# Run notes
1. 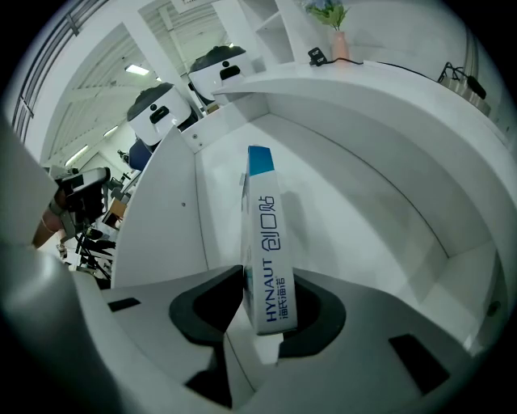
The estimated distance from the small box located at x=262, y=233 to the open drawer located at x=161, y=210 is 127 mm.
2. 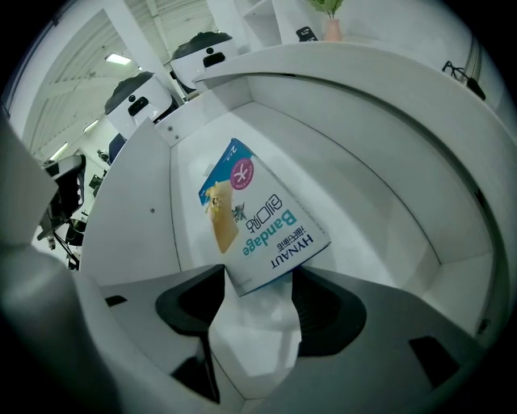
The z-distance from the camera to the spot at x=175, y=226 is 166 mm.
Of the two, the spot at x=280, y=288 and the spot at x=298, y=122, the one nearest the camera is the spot at x=280, y=288.
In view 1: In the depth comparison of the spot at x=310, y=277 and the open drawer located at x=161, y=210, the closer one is the spot at x=310, y=277.
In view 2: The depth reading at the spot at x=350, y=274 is 89 mm.
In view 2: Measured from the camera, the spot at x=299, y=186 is 142 mm away.
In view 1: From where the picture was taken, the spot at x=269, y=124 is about 295 mm away.
